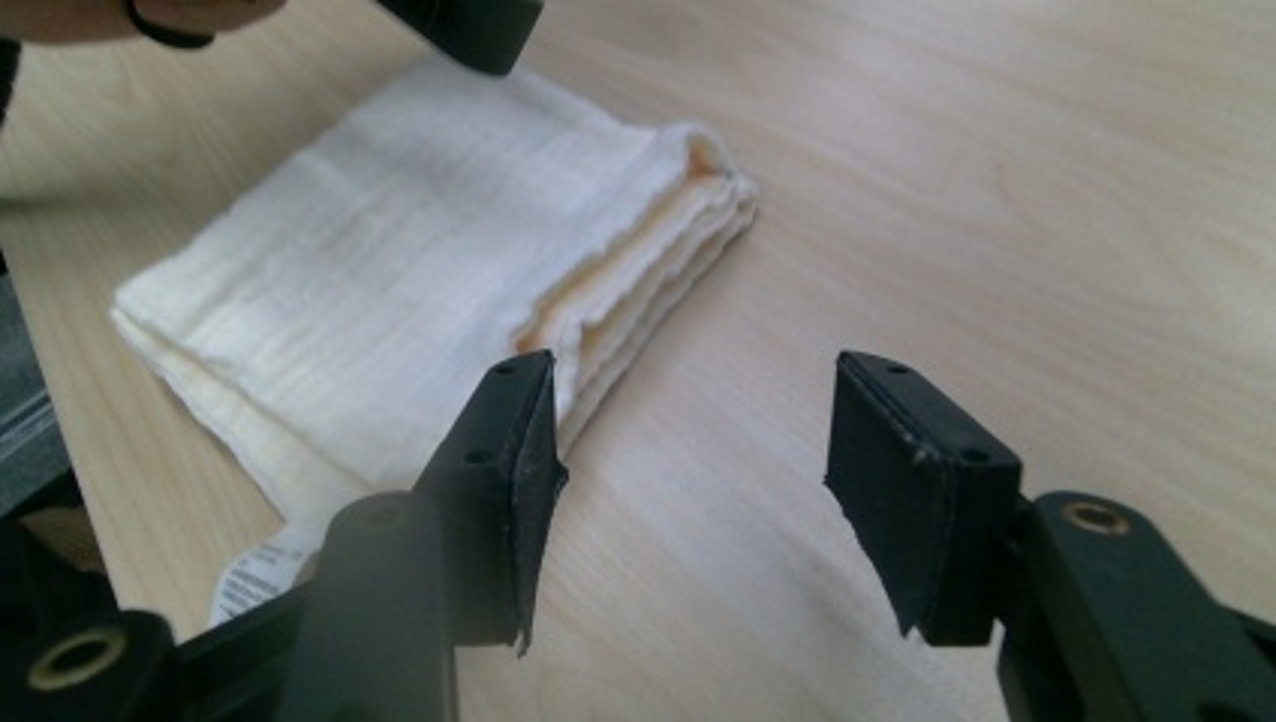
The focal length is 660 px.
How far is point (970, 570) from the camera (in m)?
0.07
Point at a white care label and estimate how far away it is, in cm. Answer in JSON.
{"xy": [263, 573], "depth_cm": 14.2}
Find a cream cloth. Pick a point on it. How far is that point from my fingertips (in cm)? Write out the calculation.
Where the fingertips would meet: at (688, 410), depth ~ 11.2 cm
Cream cloth: at (489, 224), depth ~ 21.2 cm
Forward = object depth - fingertip depth = 21.2 - 11.2 = 10.0 cm
Right of the fingertips ~ -5.7 cm
Down from the fingertips ~ -5.3 cm
Total distance = sqrt(forward**2 + right**2 + down**2) = sqrt(10.0**2 + (-5.7)**2 + (-5.3)**2) = 12.7 cm
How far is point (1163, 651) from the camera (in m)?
0.05
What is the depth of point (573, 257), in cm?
18.5
